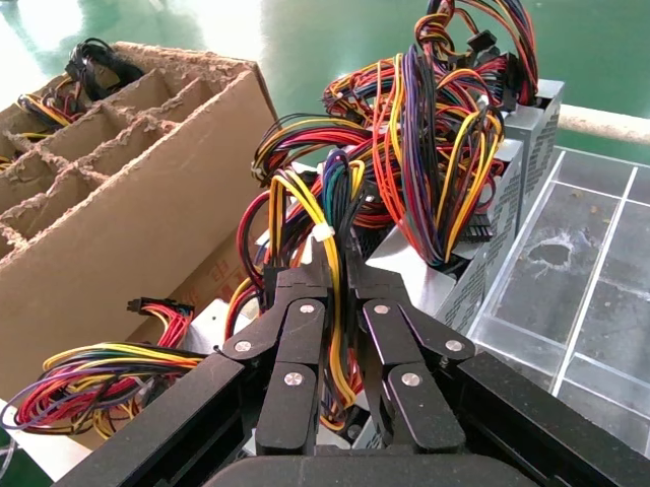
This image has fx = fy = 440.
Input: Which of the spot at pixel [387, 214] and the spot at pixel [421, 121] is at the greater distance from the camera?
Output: The spot at pixel [387, 214].
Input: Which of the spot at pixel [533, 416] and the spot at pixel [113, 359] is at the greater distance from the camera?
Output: The spot at pixel [113, 359].
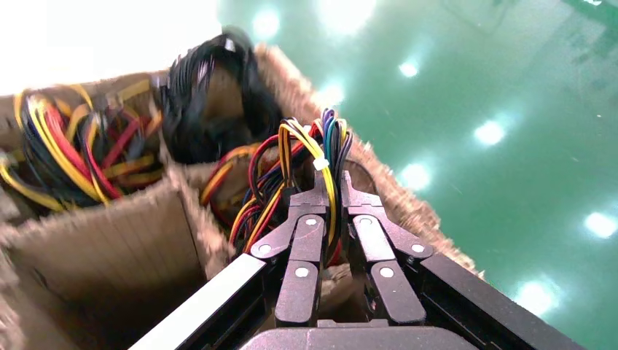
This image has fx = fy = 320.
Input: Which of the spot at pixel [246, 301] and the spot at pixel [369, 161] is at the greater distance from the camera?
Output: The spot at pixel [369, 161].
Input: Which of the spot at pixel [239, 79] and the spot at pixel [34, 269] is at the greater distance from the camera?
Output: The spot at pixel [239, 79].
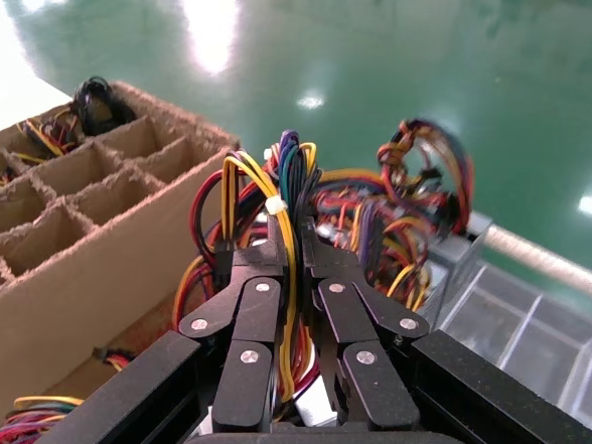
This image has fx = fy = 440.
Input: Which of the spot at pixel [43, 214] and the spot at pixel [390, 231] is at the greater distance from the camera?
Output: The spot at pixel [43, 214].
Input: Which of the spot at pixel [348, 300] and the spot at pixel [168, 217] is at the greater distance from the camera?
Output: The spot at pixel [168, 217].
